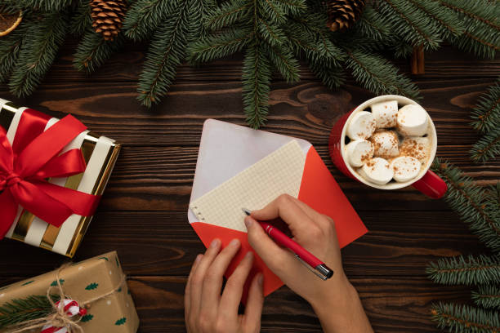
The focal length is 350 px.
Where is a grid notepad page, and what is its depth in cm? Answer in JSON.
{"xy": [252, 188], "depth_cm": 40.9}
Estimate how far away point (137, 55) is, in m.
0.41
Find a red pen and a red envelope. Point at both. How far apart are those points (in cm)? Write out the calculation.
Red pen: at (296, 250), depth ≈ 33.0 cm
Red envelope: at (245, 153), depth ≈ 41.1 cm
Difference across the image ≈ 10.8 cm
Depth difference = 41.1 − 33.0 = 8.1 cm
Total distance = √(difference across the image² + depth difference²) = √(10.8² + 8.1²) = 13.5 cm
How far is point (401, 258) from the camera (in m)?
0.41
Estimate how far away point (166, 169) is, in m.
0.41
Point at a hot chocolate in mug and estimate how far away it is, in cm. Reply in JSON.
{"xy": [399, 135], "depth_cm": 35.8}
